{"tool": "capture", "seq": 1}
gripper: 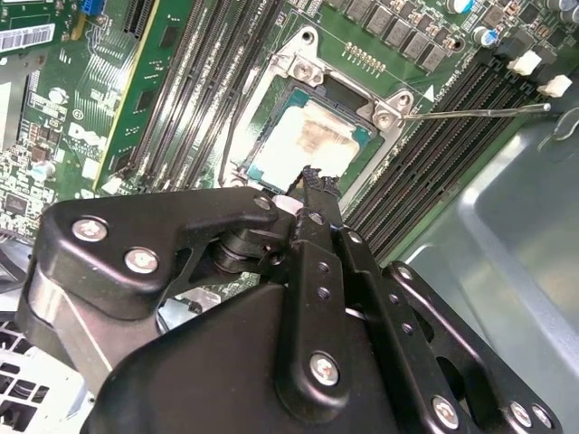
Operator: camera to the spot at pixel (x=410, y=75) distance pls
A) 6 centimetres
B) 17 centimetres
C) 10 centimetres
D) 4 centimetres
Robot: B
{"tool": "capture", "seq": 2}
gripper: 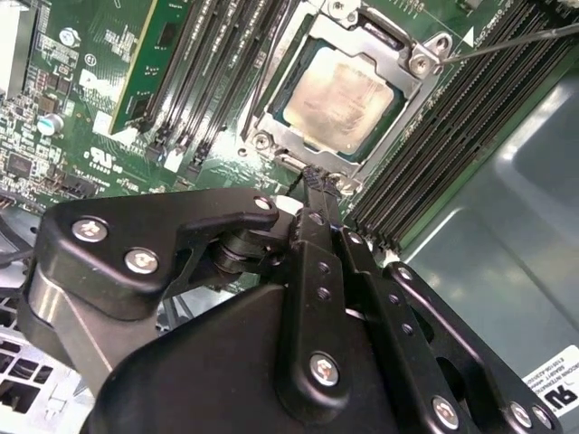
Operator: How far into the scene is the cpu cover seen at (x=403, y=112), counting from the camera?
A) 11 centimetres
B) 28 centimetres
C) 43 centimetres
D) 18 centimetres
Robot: D
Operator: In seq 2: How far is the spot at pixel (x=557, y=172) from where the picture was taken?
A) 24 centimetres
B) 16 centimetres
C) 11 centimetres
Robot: B
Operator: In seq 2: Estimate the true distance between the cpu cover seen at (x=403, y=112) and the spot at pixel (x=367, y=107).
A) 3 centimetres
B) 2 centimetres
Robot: B
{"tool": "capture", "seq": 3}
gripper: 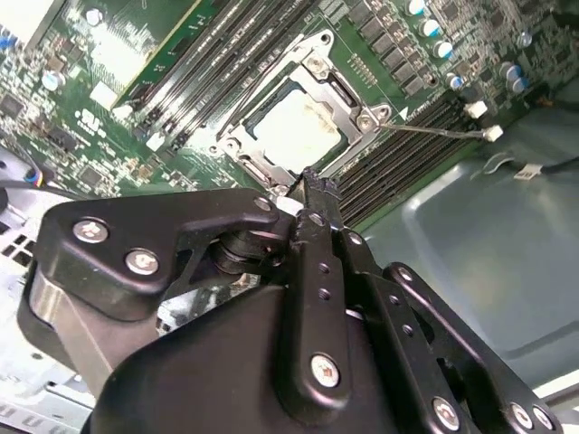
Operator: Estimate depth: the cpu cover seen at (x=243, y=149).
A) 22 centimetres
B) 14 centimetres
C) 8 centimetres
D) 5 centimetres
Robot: A
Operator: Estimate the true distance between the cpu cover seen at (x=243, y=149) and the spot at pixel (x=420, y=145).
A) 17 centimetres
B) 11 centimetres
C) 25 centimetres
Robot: B
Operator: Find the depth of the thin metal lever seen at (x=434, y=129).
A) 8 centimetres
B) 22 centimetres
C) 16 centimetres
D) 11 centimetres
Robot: B
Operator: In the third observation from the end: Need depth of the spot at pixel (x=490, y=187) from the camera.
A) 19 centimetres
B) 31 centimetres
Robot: A
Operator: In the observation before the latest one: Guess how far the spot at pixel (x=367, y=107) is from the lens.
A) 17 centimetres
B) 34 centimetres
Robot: A
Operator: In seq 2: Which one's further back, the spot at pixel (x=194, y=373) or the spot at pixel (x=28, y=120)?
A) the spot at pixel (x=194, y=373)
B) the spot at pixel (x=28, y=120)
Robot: B
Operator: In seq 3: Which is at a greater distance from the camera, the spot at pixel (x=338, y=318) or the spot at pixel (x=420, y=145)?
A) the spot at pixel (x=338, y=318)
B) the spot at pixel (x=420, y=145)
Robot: B
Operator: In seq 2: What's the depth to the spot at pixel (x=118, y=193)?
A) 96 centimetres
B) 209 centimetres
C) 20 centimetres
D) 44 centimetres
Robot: C
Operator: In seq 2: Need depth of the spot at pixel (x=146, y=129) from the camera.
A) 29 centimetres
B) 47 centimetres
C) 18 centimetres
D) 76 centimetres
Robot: C
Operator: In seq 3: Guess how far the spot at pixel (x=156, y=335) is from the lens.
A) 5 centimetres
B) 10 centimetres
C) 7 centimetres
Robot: C
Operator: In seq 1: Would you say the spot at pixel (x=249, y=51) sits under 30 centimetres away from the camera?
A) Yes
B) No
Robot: A
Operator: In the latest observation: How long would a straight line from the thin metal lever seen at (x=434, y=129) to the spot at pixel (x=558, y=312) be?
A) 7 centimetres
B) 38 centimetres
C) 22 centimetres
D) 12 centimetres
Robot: D
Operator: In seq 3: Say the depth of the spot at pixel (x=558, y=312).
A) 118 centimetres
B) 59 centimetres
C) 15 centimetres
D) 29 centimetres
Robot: C
